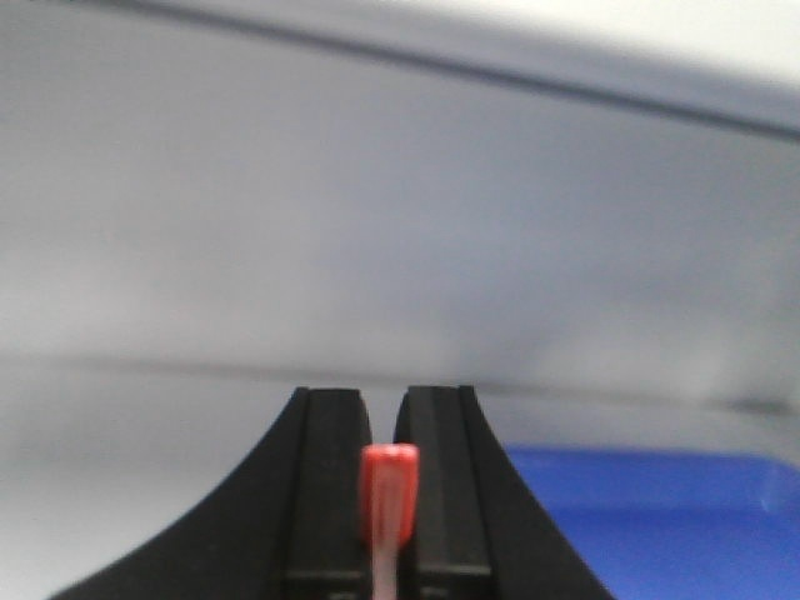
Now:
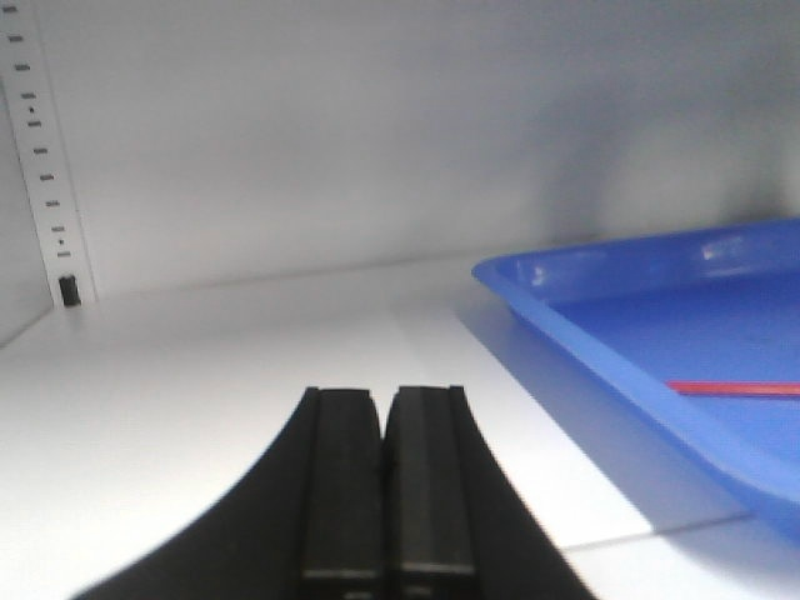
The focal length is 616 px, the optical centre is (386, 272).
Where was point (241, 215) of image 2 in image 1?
[169, 307]
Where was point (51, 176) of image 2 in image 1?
out of view
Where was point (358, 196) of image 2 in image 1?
[291, 310]
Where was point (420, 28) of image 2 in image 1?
[391, 172]
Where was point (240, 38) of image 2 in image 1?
[209, 142]
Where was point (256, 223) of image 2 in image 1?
[182, 316]
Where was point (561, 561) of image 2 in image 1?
on the gripper
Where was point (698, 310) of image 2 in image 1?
hidden
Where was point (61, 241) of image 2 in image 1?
out of view
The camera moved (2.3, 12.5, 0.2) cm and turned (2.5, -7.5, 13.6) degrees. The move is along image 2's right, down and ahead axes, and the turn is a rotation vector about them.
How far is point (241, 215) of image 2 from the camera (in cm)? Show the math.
In image 1: (169, 307)
Lens distortion: small
Without the rotation = (169, 307) rotated by (-2.5, 7.5, -13.6) degrees = (271, 371)
Shift in y = 371 - 215 = 156 px
Pixels from centre = 371 - 272 = 99 px
Depth = (focal length * move down - pixels from centre * move ahead) / shift = (616 * 12.5 - 99 * 0.2) / 156 = (7700 - 19.8) / 156 = 7680.2 / 156 = 49.2 cm
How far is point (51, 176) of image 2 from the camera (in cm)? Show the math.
In image 1: out of view, so can't triangulate
Depth by eye: about 46.0 cm
